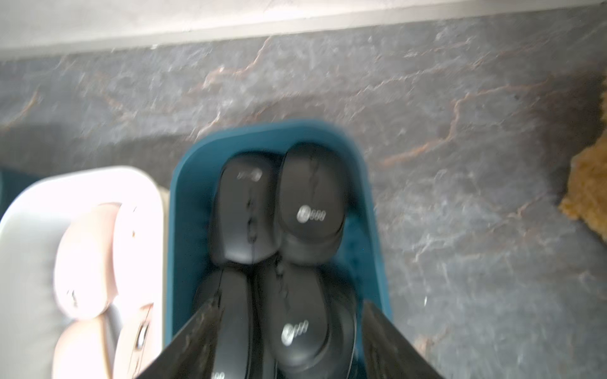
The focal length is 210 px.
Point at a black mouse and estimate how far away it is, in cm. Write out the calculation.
Location: (313, 179)
Opposite edges: (304, 264), (318, 145)
Apparent size = √((318 − 304)² + (264 − 145)²) = 120 px
Real size ≈ 9.3 cm
Distance from the camera = focal length × real size ÷ apparent size = 210 × 9.3 ÷ 120 = 16.3 cm
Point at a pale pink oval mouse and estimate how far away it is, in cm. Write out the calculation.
Location: (85, 283)
Opposite edges: (56, 260), (112, 261)
Apparent size = √((112 − 56)² + (261 − 260)²) = 56 px
Real size ≈ 5.2 cm
Distance from the camera = focal length × real size ÷ apparent size = 210 × 5.2 ÷ 56 = 19.5 cm
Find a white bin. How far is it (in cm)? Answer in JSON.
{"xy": [41, 213], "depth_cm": 20.8}
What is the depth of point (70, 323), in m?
0.212
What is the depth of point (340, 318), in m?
0.178
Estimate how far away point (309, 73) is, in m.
0.263
